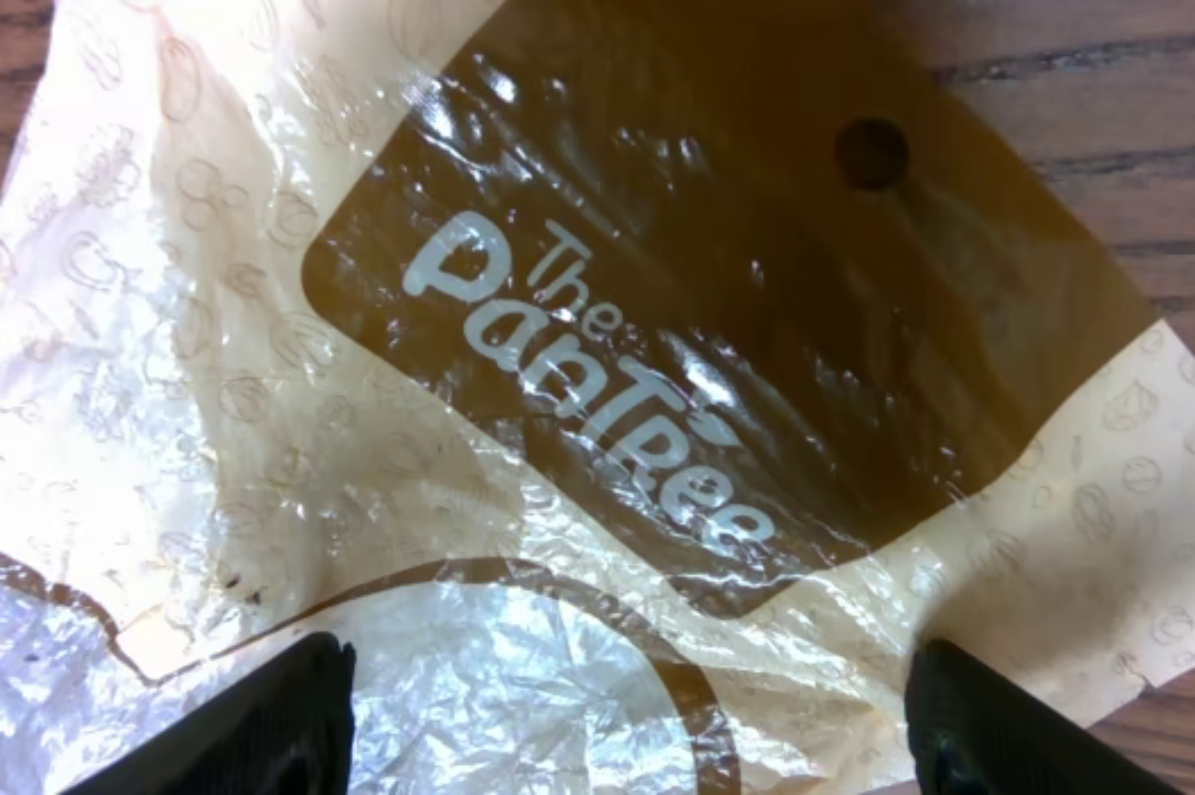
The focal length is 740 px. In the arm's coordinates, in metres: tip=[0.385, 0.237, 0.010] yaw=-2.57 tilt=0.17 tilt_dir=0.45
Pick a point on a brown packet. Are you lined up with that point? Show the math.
Brown packet: pixel (794, 412)
Spot straight below the gripper: (654, 642)
Error right in the image ~ 0.016 m
Error up in the image ~ 0.034 m
Image right, in the arm's axes = (cos(yaw), sin(yaw)) = (cos(-2.57), sin(-2.57)) = (-0.841, -0.541)
Image up, in the arm's axes = (-sin(yaw), cos(yaw)) = (0.541, -0.841)
Move = error right * image right + error up * image up = 0.016 * (-0.841, -0.541) + 0.034 * (0.541, -0.841) = (0.005, -0.037) m
New position = tip + move = (0.385, 0.237) + (0.005, -0.037) = (0.390, 0.200) m
Distance to move = sqrt(0.005**2 + (-0.037)**2) = 0.037 m
Lined up (within 0.02 m)? 0.037 >= 0.02, so no
